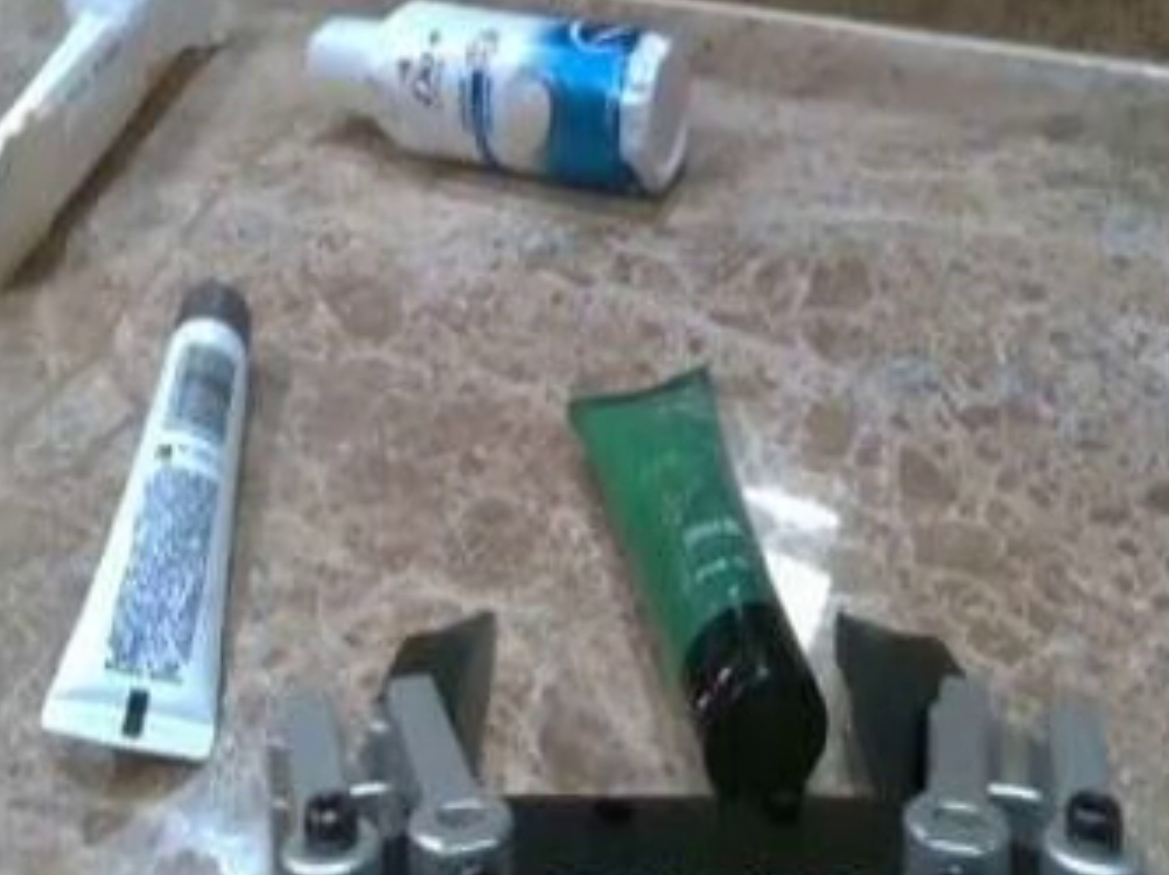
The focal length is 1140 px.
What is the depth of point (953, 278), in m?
0.321
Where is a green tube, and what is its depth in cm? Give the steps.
Position in the image: (694, 551)
Endpoints: (649, 614), (768, 572)
Span in pixels = sqrt((768 - 649)^2 + (614 - 572)^2) = 126 px
Actual span ≈ 2.6 cm
Depth = focal length * actual span / span in pixels = 1140 * 2.6 / 126 = 23.5 cm
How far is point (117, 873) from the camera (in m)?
0.222
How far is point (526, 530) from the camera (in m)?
0.273
